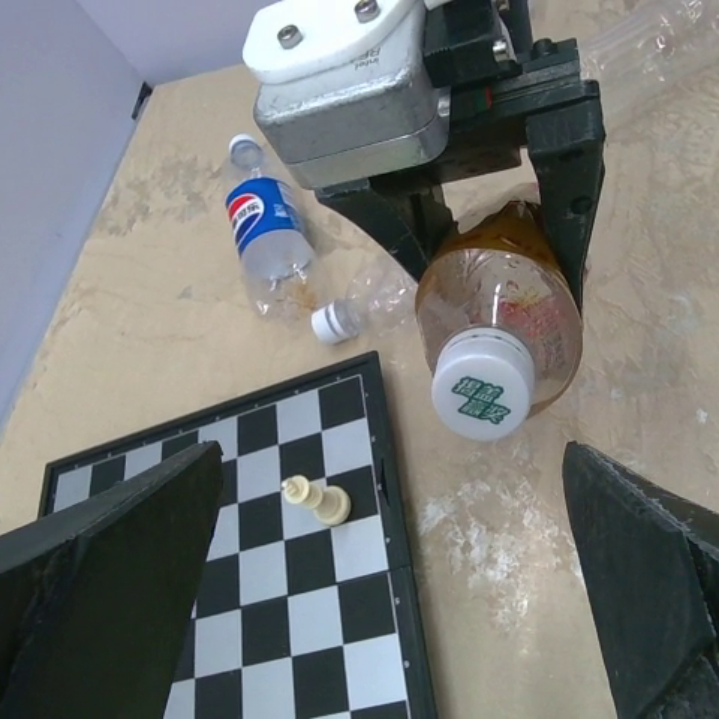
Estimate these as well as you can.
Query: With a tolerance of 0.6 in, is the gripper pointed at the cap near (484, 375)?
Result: no
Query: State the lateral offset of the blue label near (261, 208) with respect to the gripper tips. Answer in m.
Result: left: 0.128 m
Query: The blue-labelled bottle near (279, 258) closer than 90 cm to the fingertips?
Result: yes
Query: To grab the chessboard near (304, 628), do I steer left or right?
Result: left
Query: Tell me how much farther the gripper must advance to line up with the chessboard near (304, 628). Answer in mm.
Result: 39 mm
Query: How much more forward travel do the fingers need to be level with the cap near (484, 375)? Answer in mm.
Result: 28 mm
